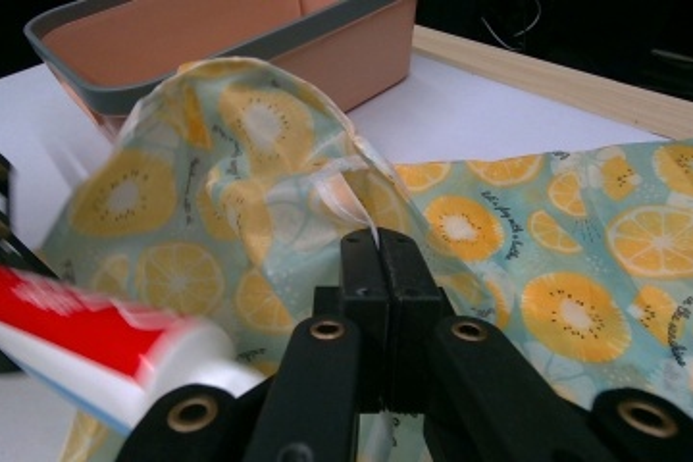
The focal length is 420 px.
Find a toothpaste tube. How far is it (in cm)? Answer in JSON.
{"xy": [114, 351], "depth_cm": 10.1}
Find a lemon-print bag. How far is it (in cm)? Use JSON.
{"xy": [576, 243], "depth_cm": 21.9}
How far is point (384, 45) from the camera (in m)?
0.331
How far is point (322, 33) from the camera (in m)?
0.281
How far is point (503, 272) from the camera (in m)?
0.213
